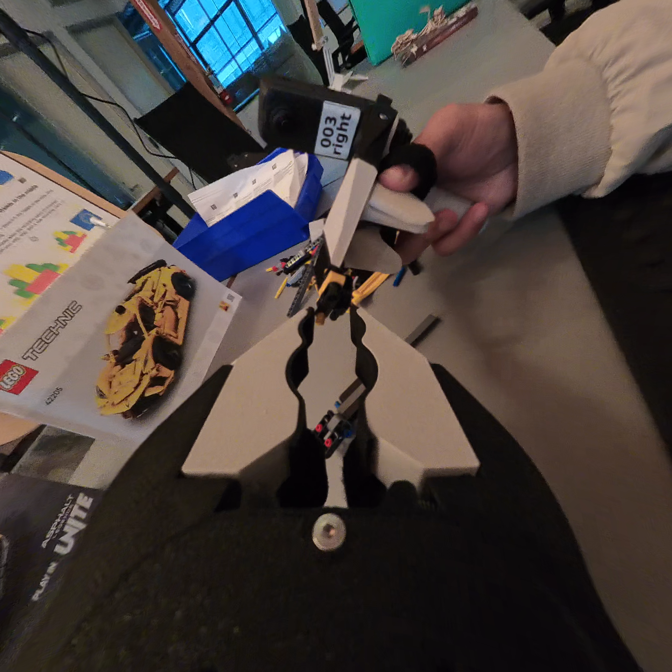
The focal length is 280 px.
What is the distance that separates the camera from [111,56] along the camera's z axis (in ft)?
12.604

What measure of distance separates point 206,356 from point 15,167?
0.341 meters

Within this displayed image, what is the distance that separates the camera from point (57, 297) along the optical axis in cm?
29.9

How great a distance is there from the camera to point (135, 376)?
0.338 m

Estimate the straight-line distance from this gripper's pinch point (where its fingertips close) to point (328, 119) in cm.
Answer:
17.1

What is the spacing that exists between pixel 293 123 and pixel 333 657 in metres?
0.282

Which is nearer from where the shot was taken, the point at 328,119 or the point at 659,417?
the point at 659,417

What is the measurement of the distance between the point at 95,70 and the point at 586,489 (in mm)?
5852

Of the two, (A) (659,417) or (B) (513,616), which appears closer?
(B) (513,616)

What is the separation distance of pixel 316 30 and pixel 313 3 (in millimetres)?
66

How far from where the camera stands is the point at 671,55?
0.160 m

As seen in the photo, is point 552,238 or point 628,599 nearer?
point 628,599

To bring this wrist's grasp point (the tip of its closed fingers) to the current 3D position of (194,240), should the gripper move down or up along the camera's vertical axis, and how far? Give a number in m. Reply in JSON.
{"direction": "up", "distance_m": 0.157}

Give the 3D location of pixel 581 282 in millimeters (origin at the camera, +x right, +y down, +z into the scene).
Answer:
(178, -39, 204)

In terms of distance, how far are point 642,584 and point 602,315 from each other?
0.143 m

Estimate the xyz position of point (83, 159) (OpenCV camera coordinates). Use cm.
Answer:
(-306.1, -213.9, 342.2)

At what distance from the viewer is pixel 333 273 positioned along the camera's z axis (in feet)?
0.467

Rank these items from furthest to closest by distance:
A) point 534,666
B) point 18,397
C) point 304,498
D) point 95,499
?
point 95,499, point 18,397, point 304,498, point 534,666

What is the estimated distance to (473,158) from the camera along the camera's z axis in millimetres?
193

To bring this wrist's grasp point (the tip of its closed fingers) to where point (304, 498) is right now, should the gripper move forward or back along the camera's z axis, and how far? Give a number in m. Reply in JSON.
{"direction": "forward", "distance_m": 0.065}

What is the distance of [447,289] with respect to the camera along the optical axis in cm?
26.6

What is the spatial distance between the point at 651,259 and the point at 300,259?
0.356 m

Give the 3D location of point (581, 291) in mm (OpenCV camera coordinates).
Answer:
(175, -32, 201)

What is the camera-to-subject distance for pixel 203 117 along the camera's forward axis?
1270 mm

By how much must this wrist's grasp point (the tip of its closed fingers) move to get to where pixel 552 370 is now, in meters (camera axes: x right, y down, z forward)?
(0.139, 0.037, 0.029)

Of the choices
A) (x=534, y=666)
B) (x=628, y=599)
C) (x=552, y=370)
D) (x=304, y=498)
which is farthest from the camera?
(x=304, y=498)

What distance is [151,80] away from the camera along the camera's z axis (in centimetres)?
423.4
